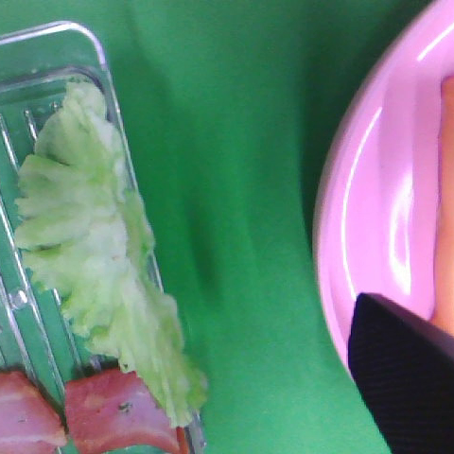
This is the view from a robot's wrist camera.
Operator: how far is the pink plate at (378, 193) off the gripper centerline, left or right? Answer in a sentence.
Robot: Laterally, the pink plate at (378, 193) lies away from the gripper tips by 8.3 centimeters to the right.
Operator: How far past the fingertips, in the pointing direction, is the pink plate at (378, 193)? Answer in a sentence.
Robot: For the fingertips to be even with the pink plate at (378, 193), the arm must advance 6.9 centimeters.
